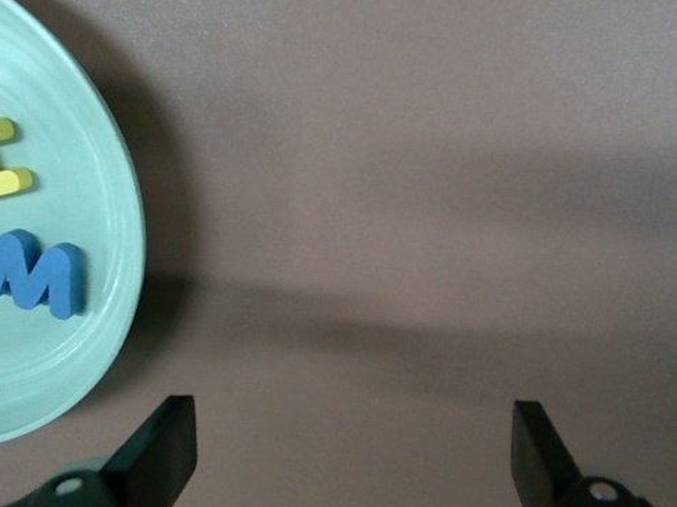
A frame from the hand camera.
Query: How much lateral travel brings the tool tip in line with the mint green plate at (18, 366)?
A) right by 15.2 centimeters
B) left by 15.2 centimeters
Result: B
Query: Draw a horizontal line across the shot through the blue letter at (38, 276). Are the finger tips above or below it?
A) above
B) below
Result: B
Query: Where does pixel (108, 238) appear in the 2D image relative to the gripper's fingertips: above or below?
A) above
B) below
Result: A
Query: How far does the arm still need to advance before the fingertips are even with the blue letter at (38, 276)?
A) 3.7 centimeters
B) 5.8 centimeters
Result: B
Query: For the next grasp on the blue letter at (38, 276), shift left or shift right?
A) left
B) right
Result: A
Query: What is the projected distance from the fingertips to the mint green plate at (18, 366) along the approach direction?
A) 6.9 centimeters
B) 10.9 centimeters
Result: A
